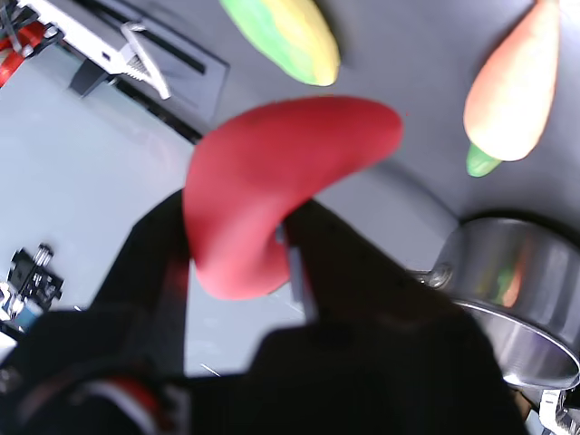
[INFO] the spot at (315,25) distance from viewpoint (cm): 23.2
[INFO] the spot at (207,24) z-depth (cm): 33.5
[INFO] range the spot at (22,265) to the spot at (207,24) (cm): 40.7
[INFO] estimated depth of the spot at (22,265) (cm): 44.9
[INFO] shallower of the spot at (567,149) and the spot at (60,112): spot at (567,149)
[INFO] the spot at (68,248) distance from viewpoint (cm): 48.7
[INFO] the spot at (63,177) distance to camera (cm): 49.4
